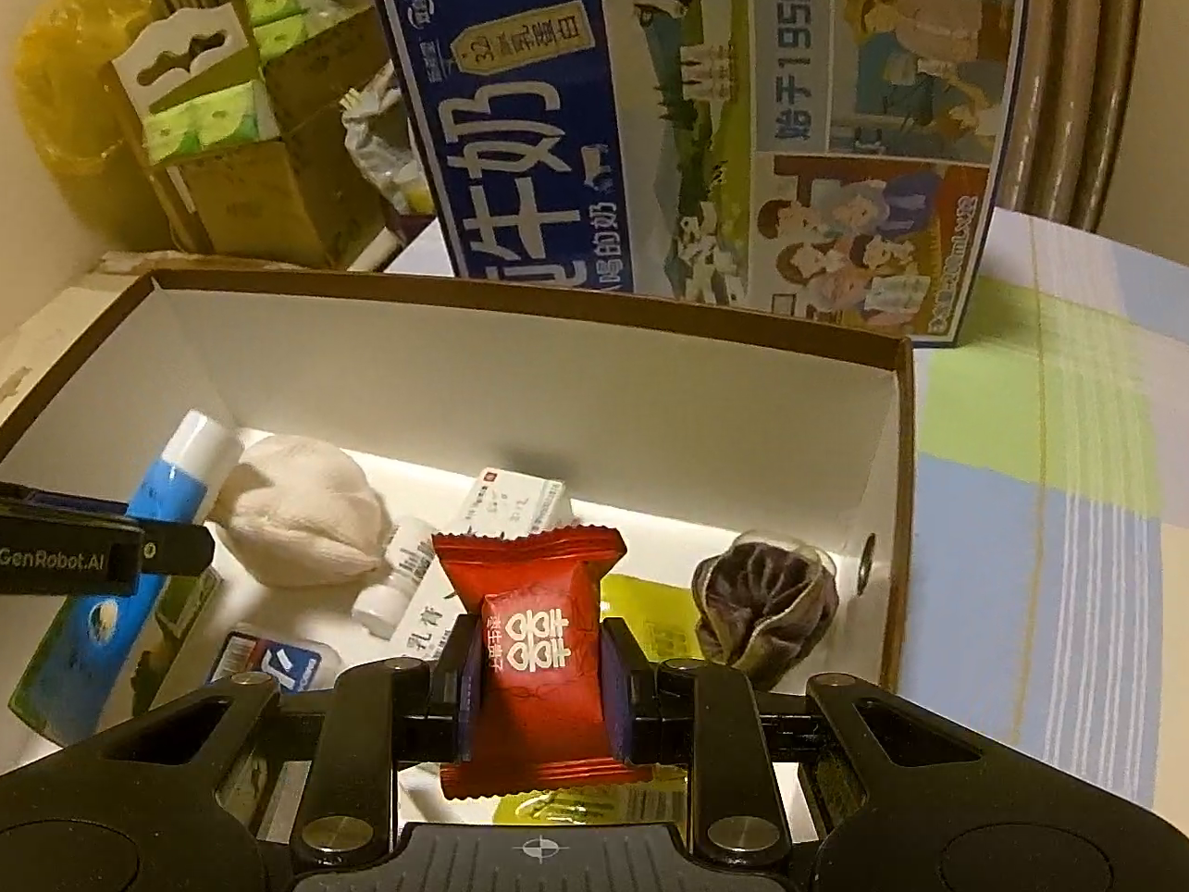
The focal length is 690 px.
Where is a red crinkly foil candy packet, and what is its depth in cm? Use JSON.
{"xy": [533, 589], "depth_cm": 14.0}
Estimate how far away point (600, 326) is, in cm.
23.1
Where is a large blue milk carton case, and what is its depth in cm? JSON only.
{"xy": [713, 105], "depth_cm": 26.2}
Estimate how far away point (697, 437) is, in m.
0.25
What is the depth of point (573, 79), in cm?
26.0
